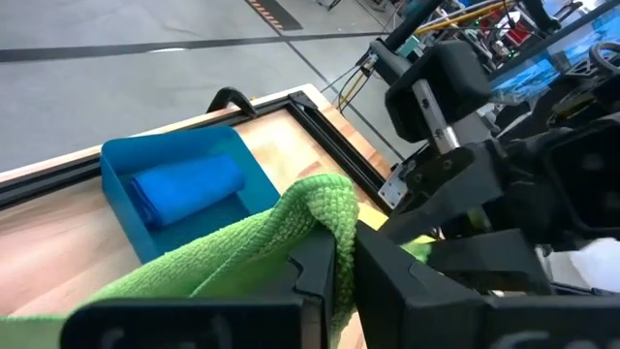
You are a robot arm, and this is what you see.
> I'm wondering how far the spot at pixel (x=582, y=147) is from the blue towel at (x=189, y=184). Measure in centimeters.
38.5 cm
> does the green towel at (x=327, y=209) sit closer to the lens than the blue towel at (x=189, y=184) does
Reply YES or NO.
YES
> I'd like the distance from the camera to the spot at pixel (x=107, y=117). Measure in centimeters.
137.7 cm
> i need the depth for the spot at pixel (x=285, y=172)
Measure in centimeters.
58.5 cm
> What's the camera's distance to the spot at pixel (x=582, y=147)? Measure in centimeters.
14.6 cm
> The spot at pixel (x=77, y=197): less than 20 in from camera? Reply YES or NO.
YES
